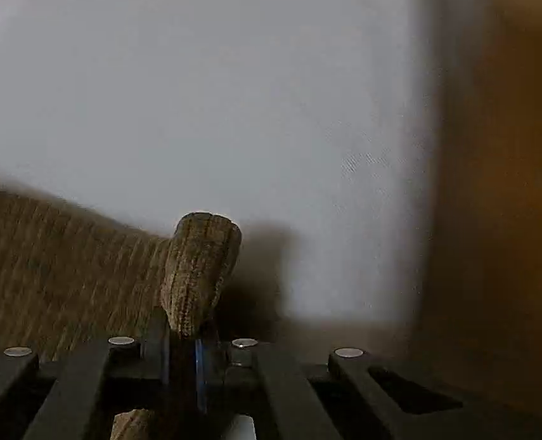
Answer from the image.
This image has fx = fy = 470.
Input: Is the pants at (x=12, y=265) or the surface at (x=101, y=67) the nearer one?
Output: pants at (x=12, y=265)
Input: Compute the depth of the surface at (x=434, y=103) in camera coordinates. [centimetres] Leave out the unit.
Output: 19
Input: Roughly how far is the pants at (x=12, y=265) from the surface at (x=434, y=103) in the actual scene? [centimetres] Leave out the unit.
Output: 21
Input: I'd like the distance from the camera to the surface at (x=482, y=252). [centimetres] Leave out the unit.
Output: 18
